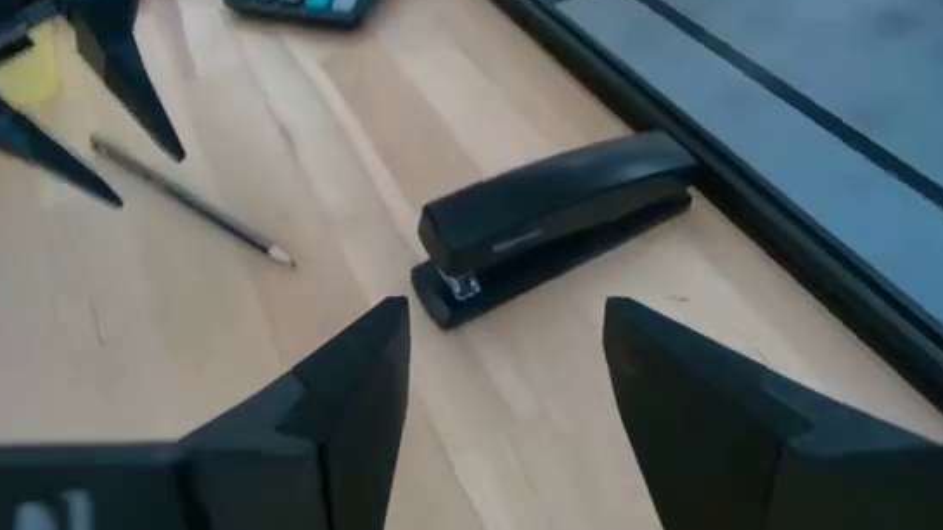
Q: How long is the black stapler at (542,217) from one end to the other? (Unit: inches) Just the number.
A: 5.9
